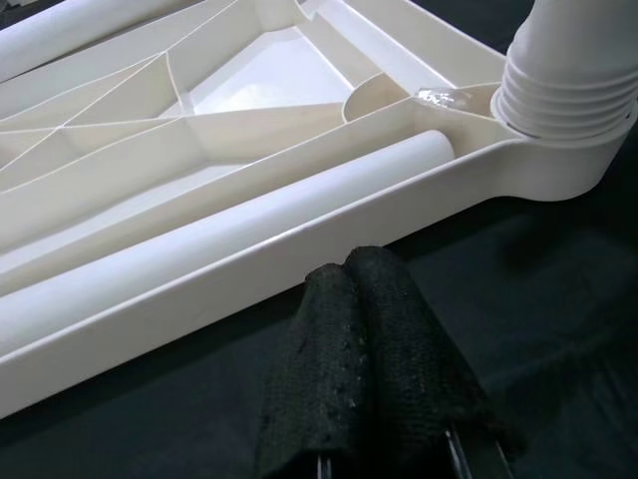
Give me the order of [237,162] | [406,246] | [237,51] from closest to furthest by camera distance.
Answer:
[406,246]
[237,162]
[237,51]

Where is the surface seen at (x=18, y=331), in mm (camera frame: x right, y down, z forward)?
(-116, 35, 155)

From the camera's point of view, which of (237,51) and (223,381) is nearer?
(223,381)

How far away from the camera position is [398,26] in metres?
0.276

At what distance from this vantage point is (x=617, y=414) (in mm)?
128

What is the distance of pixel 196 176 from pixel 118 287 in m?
0.096

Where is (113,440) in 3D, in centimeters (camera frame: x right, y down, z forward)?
(-8.2, 7.9, 15.9)

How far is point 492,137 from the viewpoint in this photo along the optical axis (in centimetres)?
17.7

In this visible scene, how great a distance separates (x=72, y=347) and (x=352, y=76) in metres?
0.219

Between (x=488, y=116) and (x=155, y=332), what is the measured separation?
0.175 metres

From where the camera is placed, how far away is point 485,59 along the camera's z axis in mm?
204

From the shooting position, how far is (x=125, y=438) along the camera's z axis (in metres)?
0.159

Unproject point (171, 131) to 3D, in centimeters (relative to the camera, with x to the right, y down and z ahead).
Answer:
(-8.9, -6.4, 24.2)

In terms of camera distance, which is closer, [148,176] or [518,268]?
[518,268]

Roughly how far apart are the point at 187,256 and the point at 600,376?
155 mm

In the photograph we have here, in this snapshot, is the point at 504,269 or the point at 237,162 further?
the point at 237,162

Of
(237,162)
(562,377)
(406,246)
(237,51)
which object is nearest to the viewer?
(562,377)

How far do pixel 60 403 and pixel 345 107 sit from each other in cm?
19.2

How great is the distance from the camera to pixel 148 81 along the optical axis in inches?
11.22

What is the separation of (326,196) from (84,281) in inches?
4.04

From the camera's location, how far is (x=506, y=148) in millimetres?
167

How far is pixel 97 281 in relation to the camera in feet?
0.527

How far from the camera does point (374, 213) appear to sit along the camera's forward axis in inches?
6.58
